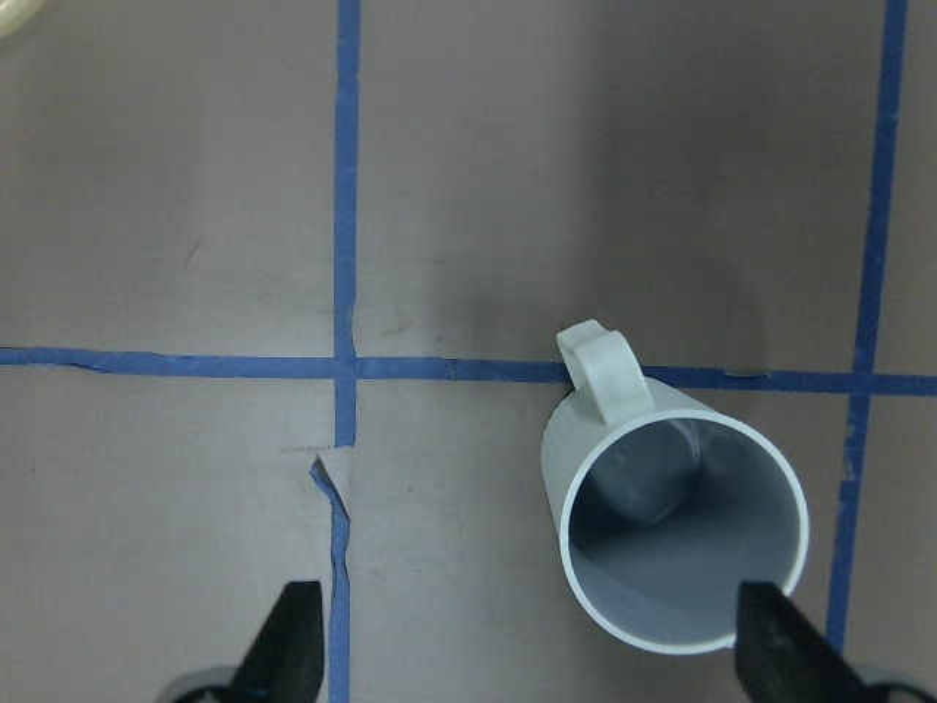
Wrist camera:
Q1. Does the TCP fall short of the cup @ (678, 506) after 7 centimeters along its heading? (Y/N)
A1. Y

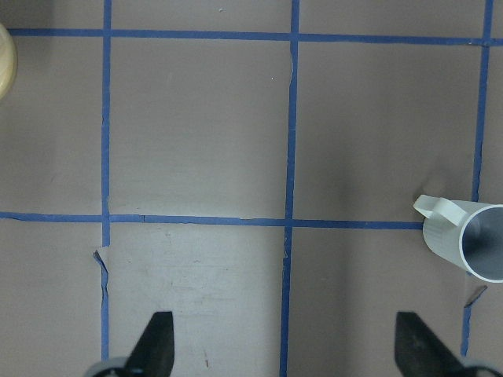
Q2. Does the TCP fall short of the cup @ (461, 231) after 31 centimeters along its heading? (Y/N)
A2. N

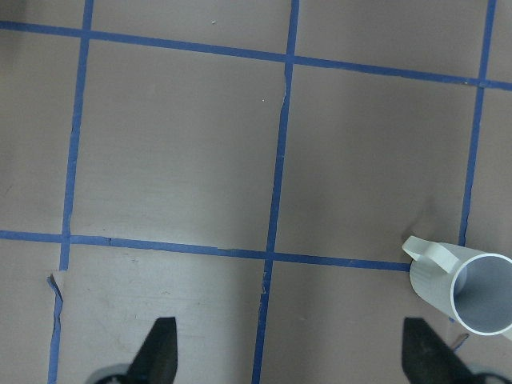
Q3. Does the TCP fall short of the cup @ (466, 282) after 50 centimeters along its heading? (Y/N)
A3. N

